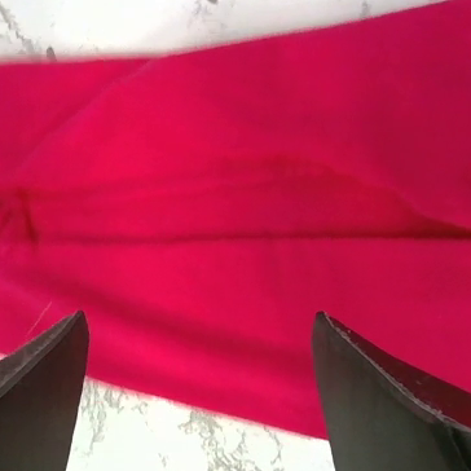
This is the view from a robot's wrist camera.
* **fingertips → the red cloth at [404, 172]:** 15.0 centimeters
